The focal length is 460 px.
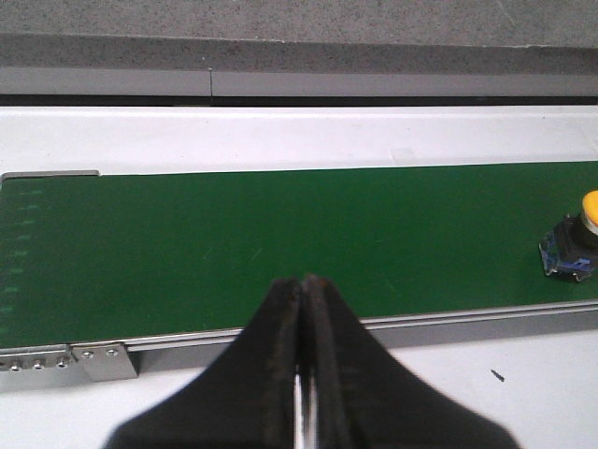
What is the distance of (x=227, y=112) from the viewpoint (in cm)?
55.8

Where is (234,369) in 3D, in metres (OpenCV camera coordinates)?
(-0.011, 0.027, 0.074)

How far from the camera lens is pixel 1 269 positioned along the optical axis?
0.332 metres

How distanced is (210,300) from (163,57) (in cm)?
29.1

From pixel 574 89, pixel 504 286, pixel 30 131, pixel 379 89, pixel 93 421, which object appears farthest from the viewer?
pixel 574 89

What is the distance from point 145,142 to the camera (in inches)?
20.20

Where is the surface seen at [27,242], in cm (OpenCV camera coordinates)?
(-20.5, 2.9, 34.8)

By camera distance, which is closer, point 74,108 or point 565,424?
point 565,424

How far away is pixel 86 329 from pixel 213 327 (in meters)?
0.084

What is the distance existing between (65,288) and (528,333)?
0.391m

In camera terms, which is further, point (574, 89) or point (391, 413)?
point (574, 89)

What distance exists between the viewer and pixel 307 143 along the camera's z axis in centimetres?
54.1

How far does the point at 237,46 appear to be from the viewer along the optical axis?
19.45 inches

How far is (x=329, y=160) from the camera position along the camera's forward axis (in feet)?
1.731

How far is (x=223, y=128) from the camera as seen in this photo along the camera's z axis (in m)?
0.540

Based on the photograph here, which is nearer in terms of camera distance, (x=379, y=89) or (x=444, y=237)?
(x=444, y=237)

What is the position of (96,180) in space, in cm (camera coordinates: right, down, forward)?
(-17.2, -2.0, 39.0)

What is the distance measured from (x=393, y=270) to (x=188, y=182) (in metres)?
0.189

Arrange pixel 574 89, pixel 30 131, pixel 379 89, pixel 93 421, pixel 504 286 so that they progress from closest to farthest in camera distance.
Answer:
pixel 93 421 → pixel 504 286 → pixel 30 131 → pixel 379 89 → pixel 574 89

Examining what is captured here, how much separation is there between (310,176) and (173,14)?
247 mm

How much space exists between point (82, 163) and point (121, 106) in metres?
0.097

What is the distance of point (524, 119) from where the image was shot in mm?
614

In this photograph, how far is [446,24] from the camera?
55.0 cm
